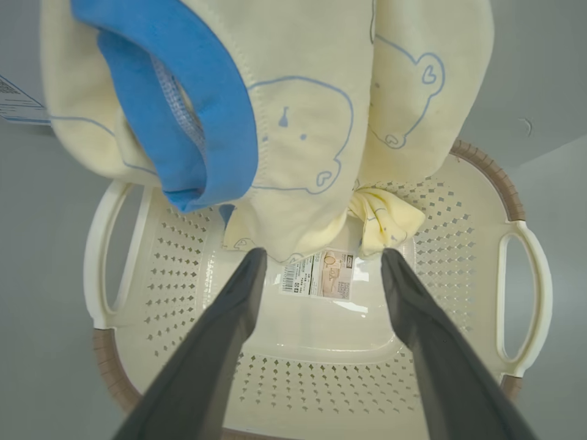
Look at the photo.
I want to know how far the basket at x=459, y=244 is from the camera. Answer in mm. Roughly is fine. -> approx. 244 millimeters
Estimate the camera's range to the surface at x=331, y=363. Answer in mm. Roughly is fine. -> approx. 299 millimeters
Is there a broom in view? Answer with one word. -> No
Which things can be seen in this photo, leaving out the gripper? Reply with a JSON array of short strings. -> ["cream plastic basket with a brown rim", "cream clothing with blue trim and bear drawings", "small yellow cloth", "label with a barcode"]
Estimate how far from the lens the surface at x=127, y=395 is. Answer in mm. Roughly is fine. -> approx. 194 millimeters
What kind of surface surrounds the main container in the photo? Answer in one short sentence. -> It is surrounded by a plain grey surface.
